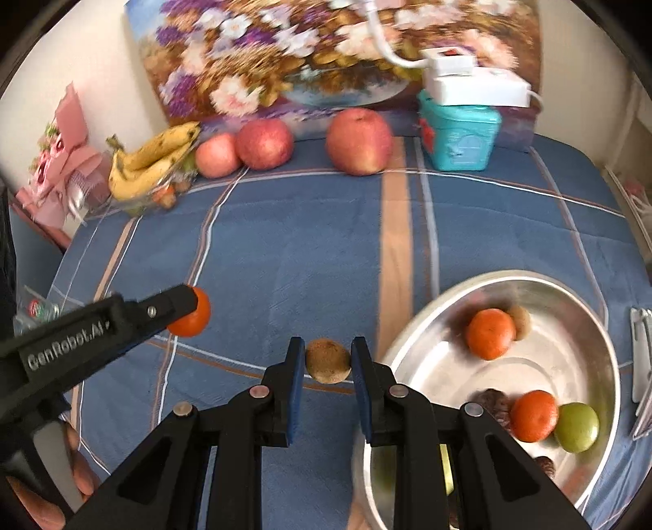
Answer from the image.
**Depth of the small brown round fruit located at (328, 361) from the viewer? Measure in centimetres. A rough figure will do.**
12 centimetres

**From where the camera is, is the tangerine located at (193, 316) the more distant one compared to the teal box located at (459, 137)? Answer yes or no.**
No

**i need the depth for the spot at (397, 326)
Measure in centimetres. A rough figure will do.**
18 centimetres

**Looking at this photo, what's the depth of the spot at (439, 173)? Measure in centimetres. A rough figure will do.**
24 centimetres

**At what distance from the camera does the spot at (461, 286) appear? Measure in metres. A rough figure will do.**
0.15 metres

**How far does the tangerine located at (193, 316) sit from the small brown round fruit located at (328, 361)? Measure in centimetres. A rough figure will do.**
7 centimetres

